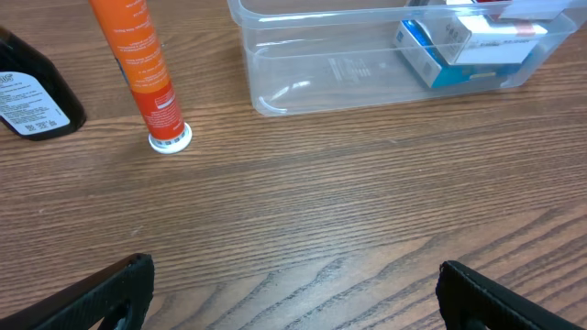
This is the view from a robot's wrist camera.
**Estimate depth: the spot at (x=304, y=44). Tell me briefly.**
The camera is 20.9 cm from the spot at (x=304, y=44).

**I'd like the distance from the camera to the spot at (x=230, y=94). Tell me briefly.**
Roughly 28.6 cm from the viewpoint.

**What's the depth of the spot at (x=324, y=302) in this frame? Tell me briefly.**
18.4 cm.

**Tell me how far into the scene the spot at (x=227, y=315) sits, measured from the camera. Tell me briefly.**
17.7 cm, roughly.

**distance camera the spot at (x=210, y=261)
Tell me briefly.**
Roughly 19.5 cm from the viewpoint.

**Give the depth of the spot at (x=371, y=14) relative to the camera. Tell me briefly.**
Its depth is about 19.1 cm.

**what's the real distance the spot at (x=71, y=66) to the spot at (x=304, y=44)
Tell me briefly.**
Estimated: 24.9 cm.

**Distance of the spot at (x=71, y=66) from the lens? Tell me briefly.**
The depth is 29.7 cm.

